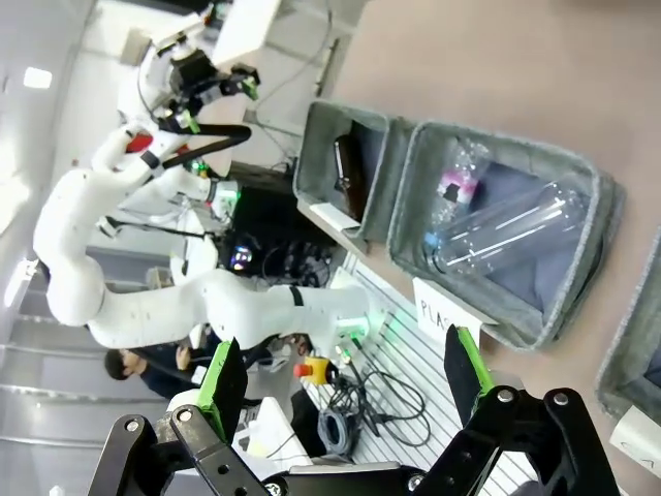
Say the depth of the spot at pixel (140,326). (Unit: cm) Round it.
Roughly 68 centimeters.
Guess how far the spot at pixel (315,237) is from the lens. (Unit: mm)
Close to 2536 millimeters.
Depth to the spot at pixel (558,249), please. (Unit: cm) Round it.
Roughly 40 centimeters from the viewpoint.
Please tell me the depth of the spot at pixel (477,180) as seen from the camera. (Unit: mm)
506 millimeters from the camera.
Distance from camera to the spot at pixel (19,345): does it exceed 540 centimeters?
no
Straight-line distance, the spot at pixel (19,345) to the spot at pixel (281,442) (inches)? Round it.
I'd say 167 inches.
